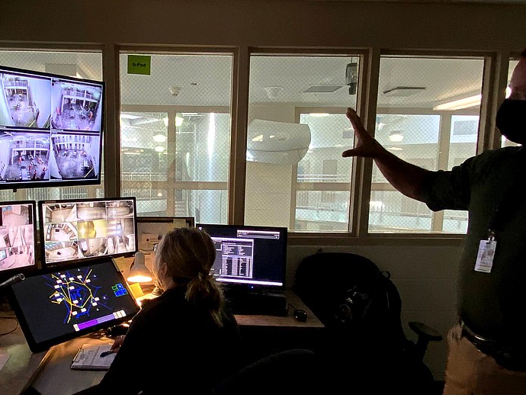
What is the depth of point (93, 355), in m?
1.654
